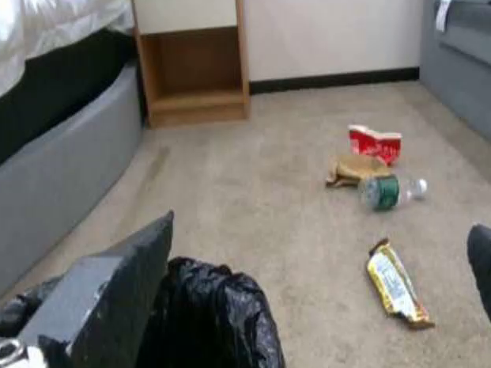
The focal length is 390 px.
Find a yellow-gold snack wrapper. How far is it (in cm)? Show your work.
Pixel: (389, 275)
Opposite edges: (373, 248), (416, 328)
Apparent span = √((416 - 373)² + (328 - 248)²) = 91 px
Actual span ≈ 16.6 cm
Distance = focal length × actual span / apparent span = 390 × 16.6 / 91 = 71.1 cm
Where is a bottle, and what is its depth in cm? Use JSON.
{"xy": [383, 192], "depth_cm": 93.3}
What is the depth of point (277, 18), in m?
1.73
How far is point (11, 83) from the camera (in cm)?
71.8
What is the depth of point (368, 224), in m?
0.92
